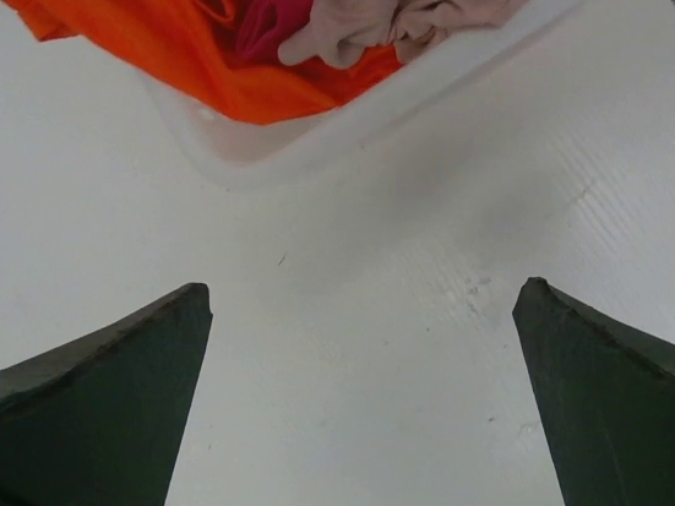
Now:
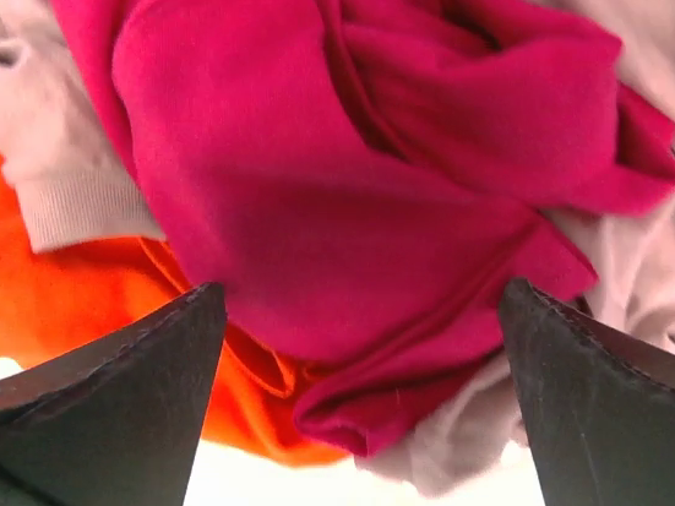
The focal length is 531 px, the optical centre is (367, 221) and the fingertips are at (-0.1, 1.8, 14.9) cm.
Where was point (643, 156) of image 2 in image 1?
out of view
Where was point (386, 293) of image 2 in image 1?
out of view
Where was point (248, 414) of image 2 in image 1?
[200, 42]
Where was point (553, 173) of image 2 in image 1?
out of view
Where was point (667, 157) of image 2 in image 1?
out of view
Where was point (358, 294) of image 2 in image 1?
out of view
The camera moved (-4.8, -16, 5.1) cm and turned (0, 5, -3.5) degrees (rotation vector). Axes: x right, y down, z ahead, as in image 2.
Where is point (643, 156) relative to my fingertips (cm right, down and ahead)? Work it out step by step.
Match in image 1: out of view, so can't triangulate
Estimated depth ≈ 14.2 cm
Right of the camera = (x - centre x) · depth / focal length = (643 - 367) · 14.2 / 531 = 7.4 cm
Down from the camera = (y - centre y) · depth / focal length = (156 - 221) · 14.2 / 531 = -1.7 cm
From the fingertips = (right, down, depth) - fingertips = (7.4, -1.7, 14.2) - (-0.1, 1.8, 14.9) = (7.5, -3.5, -0.7) cm
Would closing now pinch that exact spot? no
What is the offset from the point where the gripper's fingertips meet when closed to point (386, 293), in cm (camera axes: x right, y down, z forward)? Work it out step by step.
Match in image 1: out of view, so can't triangulate
Estimated depth ≈ 16.0 cm
Right of the camera = (x - centre x) · depth / focal length = (386 - 367) · 16.0 / 531 = 0.6 cm
Down from the camera = (y - centre y) · depth / focal length = (293 - 221) · 16.0 / 531 = 2.2 cm
From the fingertips = (right, down, depth) - fingertips = (0.6, 2.2, 16.0) - (-0.1, 1.8, 14.9) = (0.7, 0.4, 1.1) cm
Would closing now pinch that exact spot? maybe
